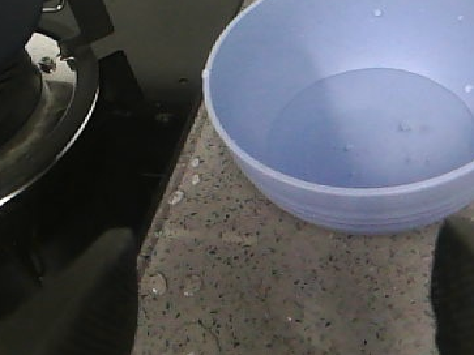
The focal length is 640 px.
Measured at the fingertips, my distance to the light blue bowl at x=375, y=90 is 0.233 meters.
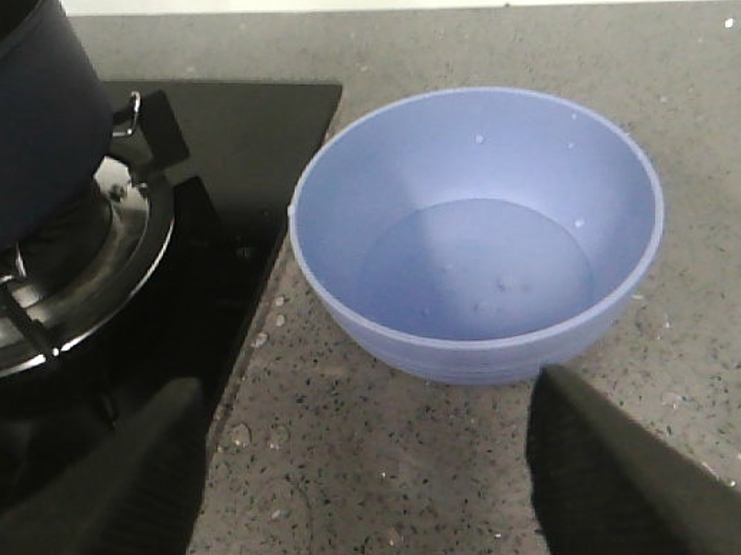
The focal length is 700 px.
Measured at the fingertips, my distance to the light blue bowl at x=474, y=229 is 0.237 meters.
